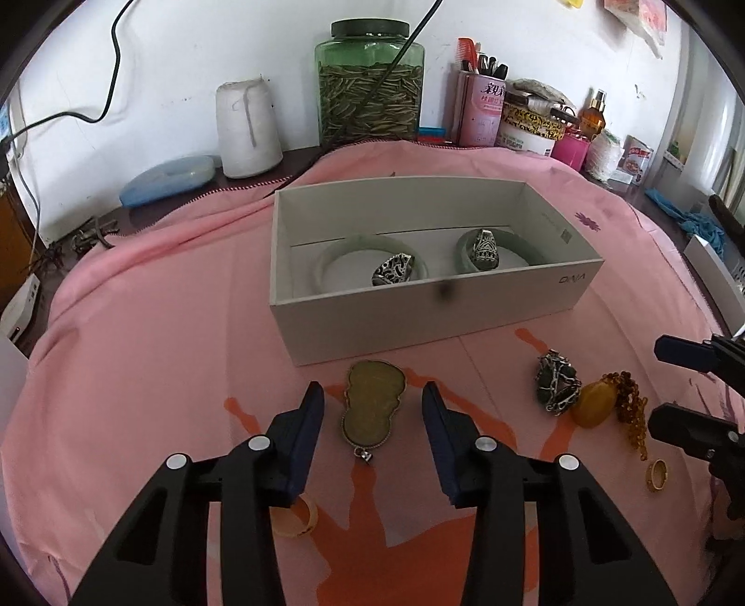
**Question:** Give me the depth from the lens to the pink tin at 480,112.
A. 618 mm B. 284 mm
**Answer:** B. 284 mm

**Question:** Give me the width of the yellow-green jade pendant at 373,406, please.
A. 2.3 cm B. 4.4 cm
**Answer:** A. 2.3 cm

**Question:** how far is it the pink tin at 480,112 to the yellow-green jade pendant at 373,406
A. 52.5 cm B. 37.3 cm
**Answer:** B. 37.3 cm

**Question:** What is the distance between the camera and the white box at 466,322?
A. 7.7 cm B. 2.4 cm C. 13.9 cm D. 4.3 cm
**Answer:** C. 13.9 cm

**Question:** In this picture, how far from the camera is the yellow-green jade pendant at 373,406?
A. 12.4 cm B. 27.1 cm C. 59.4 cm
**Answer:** A. 12.4 cm

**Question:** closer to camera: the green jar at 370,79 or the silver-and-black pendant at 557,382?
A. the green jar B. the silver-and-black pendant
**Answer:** B. the silver-and-black pendant

